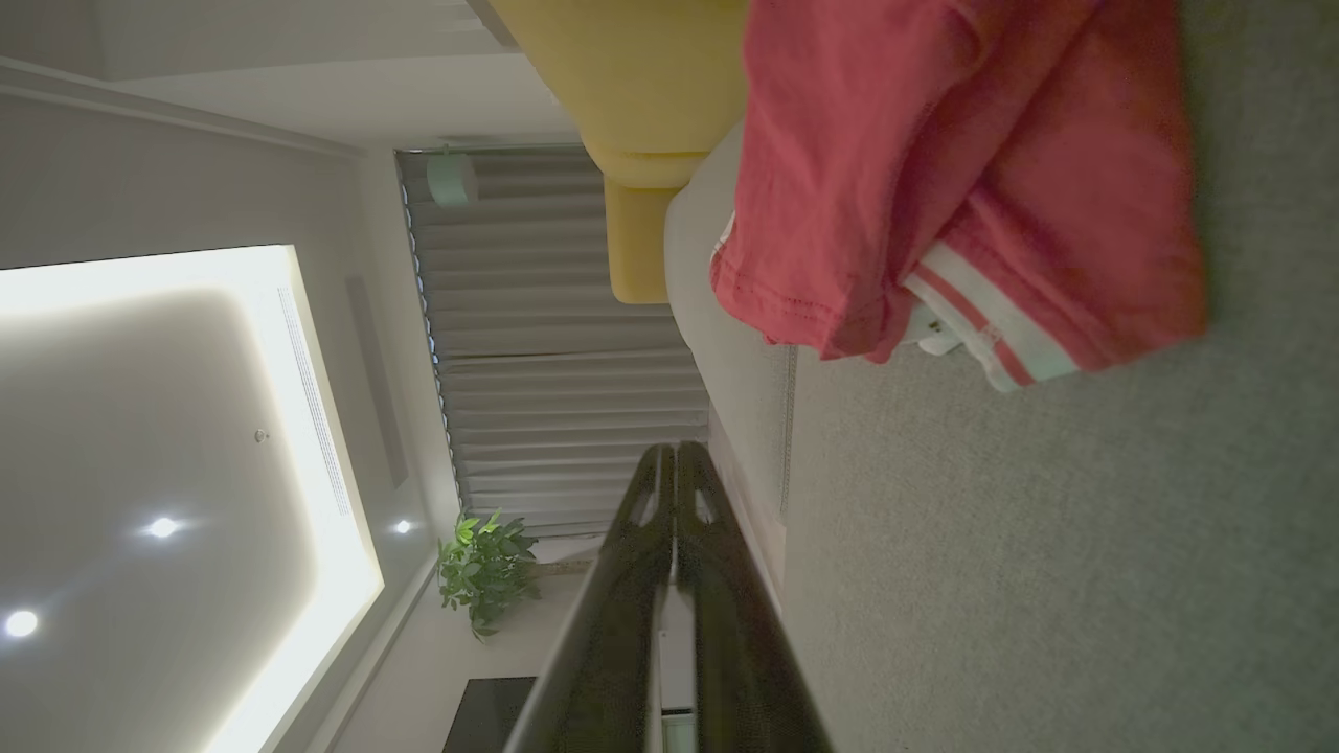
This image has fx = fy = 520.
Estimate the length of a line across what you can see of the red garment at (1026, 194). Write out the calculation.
Actual size ≈ 13.9 cm
Endpoints: (736, 194), (1192, 194)
Size in pixels = 1192 - 736 = 456 px
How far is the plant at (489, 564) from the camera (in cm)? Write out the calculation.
Actual size ≈ 70.1 cm
Endpoints: (442, 603), (525, 536)
Size in pixels = √((525 - 442)² + (603 - 536)²) = 107 px
Distance = focal length · actual size / size in pixels = 520 · 70.1 / 107 = 340.7 cm
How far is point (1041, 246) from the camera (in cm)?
12.1
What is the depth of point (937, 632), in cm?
20.1
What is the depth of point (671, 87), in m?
0.728
